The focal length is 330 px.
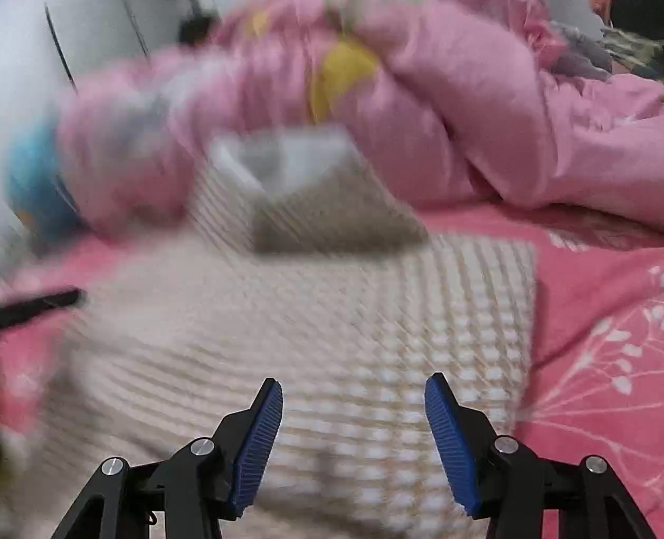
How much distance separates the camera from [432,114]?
0.884 ft

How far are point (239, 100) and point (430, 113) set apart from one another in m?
0.195

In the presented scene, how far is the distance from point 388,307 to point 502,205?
18.5cm

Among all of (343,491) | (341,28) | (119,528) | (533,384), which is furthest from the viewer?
(341,28)

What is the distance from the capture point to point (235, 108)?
1.024 feet

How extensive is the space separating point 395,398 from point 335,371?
0.117ft

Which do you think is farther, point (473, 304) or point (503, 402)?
point (473, 304)

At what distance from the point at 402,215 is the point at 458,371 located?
5.01 inches

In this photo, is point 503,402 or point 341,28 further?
point 341,28

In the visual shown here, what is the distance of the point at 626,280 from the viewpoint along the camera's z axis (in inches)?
7.27

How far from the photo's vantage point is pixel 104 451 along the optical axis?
152 millimetres

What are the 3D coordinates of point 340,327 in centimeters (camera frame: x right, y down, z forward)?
(0.5, 3.4, 19.0)

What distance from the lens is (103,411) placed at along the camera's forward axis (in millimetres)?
175

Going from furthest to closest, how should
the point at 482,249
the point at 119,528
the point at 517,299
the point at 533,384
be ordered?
the point at 482,249, the point at 517,299, the point at 533,384, the point at 119,528

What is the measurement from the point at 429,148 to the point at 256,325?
8.60 inches

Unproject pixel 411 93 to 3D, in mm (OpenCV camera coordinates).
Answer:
(70, -166, 267)

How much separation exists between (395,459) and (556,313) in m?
0.155

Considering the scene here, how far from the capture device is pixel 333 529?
0.370 feet

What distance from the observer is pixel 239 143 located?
277 millimetres

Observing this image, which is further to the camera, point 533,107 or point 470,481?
point 533,107

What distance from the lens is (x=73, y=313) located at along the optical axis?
0.272 meters

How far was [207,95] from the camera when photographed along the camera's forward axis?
12.43 inches

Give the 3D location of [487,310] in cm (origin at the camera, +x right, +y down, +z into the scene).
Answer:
(9.5, 2.4, 18.3)
